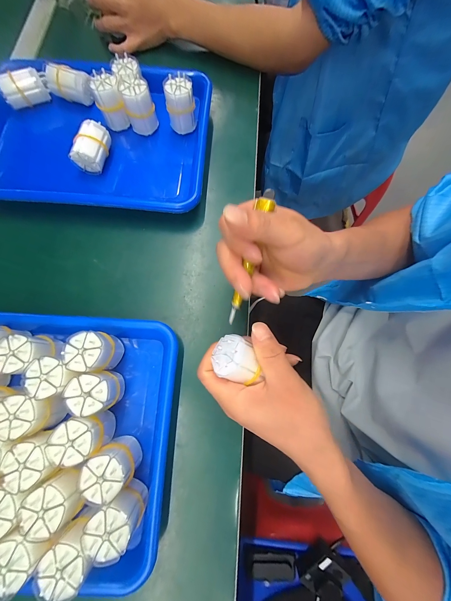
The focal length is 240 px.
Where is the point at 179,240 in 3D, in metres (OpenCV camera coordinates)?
(-0.064, -0.083, 0.327)

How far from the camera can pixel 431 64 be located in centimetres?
42.8

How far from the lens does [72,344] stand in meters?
0.23

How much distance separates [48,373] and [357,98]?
70.3 centimetres

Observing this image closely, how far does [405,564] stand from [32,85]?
28.51 inches

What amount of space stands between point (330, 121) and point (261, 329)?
1.845 ft

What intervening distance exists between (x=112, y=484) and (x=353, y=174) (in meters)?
0.80

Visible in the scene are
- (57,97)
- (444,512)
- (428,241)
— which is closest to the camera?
(444,512)

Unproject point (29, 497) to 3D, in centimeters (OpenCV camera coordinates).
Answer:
(-16.6, 16.7, 20.0)

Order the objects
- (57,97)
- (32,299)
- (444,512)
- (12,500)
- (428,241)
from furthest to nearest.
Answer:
(57,97) > (32,299) > (428,241) > (444,512) > (12,500)

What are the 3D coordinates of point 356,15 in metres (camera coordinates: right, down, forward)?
(0.174, -0.380, 0.314)

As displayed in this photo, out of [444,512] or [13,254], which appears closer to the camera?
[444,512]

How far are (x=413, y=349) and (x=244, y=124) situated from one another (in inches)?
17.33

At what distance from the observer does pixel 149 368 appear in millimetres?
286

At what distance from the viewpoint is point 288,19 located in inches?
13.78

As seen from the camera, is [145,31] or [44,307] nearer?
[44,307]

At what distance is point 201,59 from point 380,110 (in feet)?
1.23

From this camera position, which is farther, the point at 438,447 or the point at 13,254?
the point at 13,254

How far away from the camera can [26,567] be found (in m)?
0.19

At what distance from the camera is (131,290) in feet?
1.01

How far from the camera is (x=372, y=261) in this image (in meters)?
0.30

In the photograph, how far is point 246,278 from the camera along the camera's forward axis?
0.625 ft

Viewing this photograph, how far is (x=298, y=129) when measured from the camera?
56.7 centimetres
